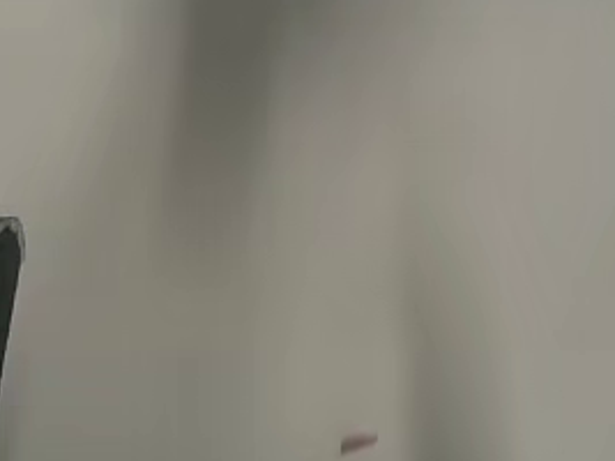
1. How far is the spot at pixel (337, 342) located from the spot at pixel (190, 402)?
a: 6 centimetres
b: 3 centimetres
b
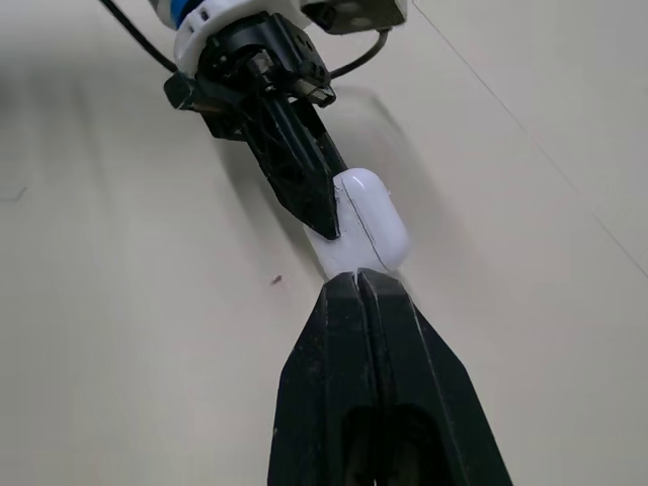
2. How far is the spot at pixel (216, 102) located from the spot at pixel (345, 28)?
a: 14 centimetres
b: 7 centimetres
b
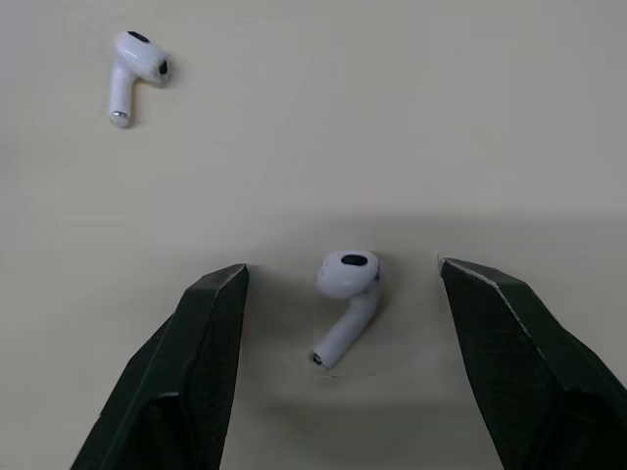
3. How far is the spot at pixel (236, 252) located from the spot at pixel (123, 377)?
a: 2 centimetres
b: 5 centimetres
b
